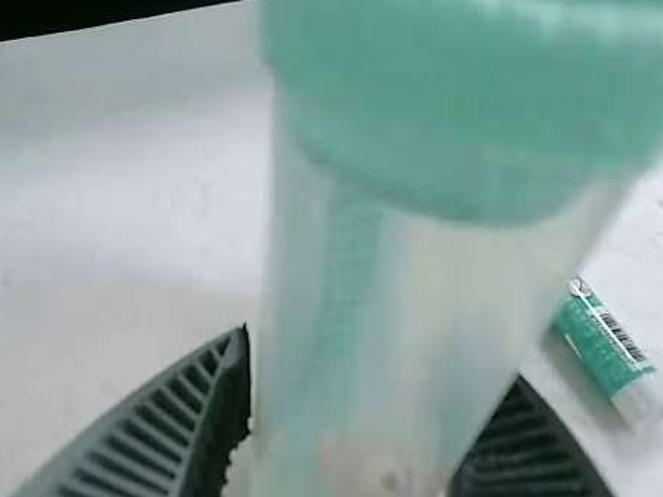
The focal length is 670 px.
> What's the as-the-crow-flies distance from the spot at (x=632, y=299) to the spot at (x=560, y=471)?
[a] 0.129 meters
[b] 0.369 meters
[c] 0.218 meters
c
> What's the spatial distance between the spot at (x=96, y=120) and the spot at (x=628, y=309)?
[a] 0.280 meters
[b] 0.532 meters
a
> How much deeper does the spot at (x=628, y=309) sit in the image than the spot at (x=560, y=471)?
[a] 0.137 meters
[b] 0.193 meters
b
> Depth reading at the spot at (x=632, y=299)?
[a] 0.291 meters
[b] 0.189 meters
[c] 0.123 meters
a
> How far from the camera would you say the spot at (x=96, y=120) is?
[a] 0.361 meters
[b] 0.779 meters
a
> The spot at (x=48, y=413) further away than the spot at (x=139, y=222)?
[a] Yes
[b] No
b
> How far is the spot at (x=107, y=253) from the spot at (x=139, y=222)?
0.022 meters.
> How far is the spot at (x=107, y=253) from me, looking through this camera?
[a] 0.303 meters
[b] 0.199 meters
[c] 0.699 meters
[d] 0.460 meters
a
